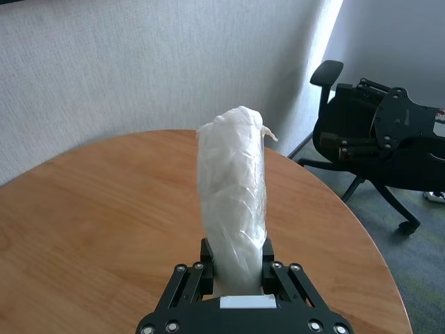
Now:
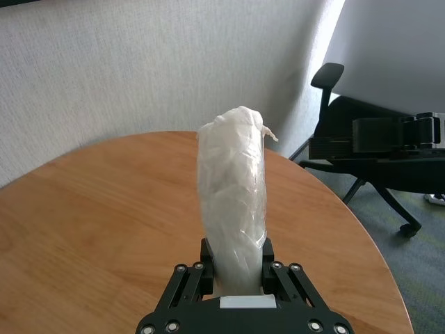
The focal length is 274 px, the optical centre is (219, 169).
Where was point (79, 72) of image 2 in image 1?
[77, 70]
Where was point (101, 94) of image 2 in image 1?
[99, 92]
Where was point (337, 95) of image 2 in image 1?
[336, 93]
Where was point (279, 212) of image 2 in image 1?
[278, 211]
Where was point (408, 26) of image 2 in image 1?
[408, 23]
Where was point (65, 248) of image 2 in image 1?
[64, 248]
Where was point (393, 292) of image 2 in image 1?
[391, 290]
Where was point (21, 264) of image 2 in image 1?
[19, 263]
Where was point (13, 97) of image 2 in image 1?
[10, 95]
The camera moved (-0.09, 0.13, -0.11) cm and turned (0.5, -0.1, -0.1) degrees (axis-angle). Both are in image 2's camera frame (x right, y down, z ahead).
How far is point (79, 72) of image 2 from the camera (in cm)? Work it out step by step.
Same point in image 1: (77, 70)
Lens distortion: small
With the camera's turn undone = (77, 70) rotated by (-0.5, 0.1, 0.1) degrees = (78, 73)
Disparity in x = 78 - 79 = -1 px, too small to triangulate
Estimated depth ~ 45.3 cm
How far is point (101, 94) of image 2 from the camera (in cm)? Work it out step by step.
Same point in image 1: (99, 92)
Lens distortion: small
With the camera's turn undone = (99, 92) rotated by (-0.5, 0.1, 0.1) degrees = (100, 94)
Disparity in x = 100 - 101 = -1 px, too small to triangulate
Estimated depth ~ 50.1 cm
